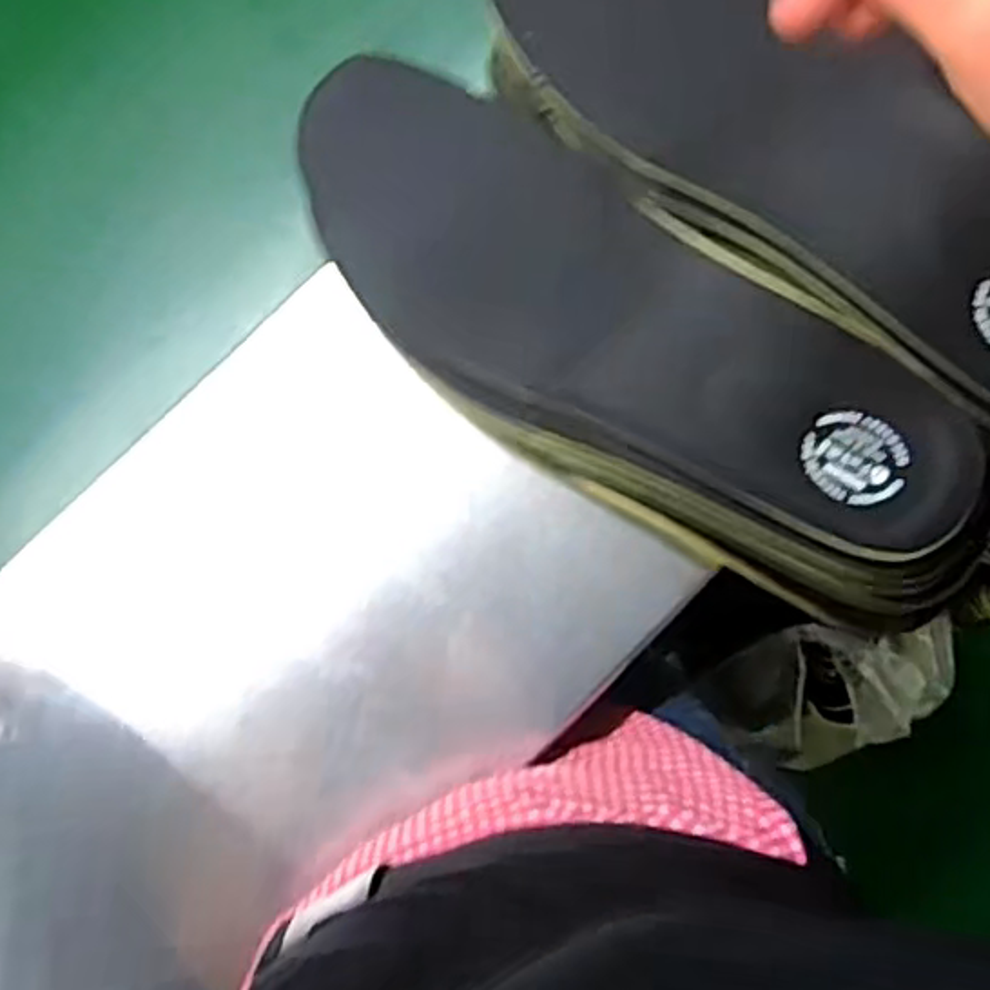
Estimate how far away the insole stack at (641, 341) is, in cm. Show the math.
Opposite edges: (300, 139), (966, 577)
Actual size ~ 35.0 cm
Apparent size = sqrt((966 - 300)**2 + (577 - 139)**2) = 797 px
Focal length ~ 1070 px
Distance from the camera = focal length * actual size / apparent size = 1070 * 35.0 / 797 = 47.0 cm
